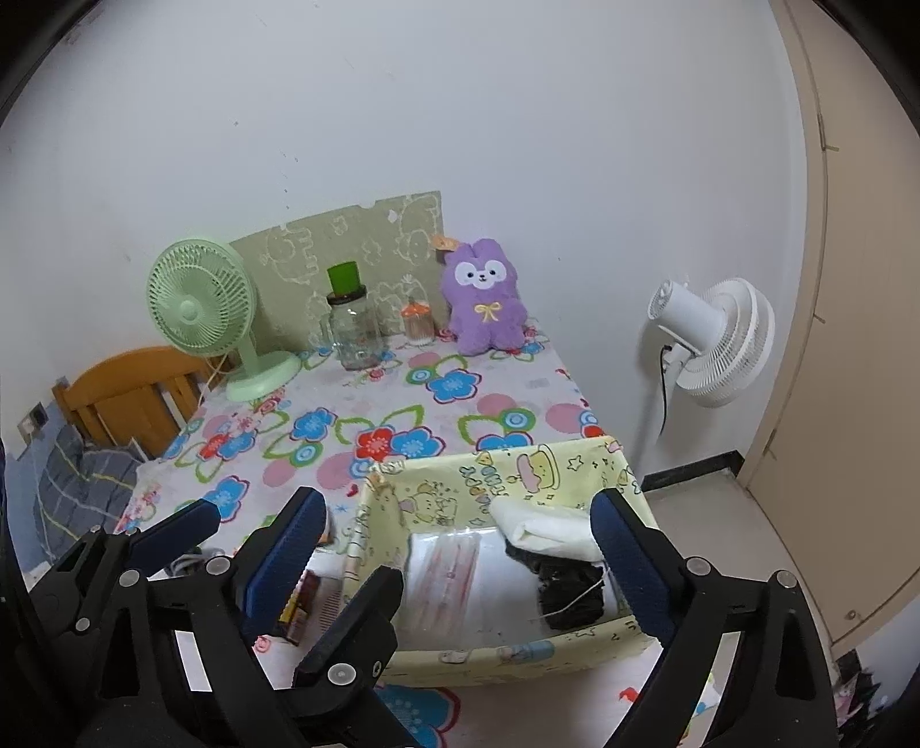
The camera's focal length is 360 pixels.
Query: Which way, left or right in the image, would the white fan be shoved if the purple plush were pushed straight into it?
Result: Right.
Query: Suppose a toy car drives from the white fan straight to the photo's left side. Does it have to cross the middle of the photo?
Result: Yes.
